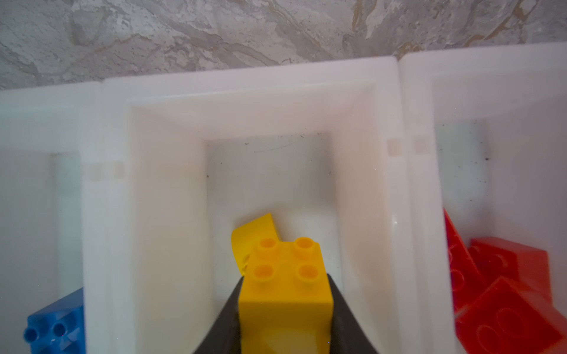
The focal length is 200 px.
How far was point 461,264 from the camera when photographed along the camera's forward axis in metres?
0.133

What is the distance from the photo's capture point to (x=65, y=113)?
0.084m

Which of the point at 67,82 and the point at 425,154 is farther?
the point at 67,82

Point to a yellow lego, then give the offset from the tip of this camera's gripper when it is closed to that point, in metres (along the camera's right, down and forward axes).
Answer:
[285, 291], offset (0.001, -0.012, -0.026)

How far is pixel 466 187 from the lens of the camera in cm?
15.4

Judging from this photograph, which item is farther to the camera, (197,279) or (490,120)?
(490,120)

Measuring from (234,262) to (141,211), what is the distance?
3.49 inches

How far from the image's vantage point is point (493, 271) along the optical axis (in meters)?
0.133

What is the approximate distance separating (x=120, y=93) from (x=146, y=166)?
0.030 m

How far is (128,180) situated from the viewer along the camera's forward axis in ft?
0.261

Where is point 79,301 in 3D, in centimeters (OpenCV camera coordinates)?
(-13.1, 7.7, 12.7)

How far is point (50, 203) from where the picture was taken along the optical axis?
158 millimetres

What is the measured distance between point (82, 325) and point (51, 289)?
0.244 ft

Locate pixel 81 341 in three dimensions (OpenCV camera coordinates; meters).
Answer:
(-0.120, 0.093, 0.117)

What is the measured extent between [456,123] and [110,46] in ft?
0.932

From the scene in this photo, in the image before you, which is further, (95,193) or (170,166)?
(170,166)

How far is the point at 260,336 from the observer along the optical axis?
0.067 m

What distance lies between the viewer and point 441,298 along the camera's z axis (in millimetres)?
76
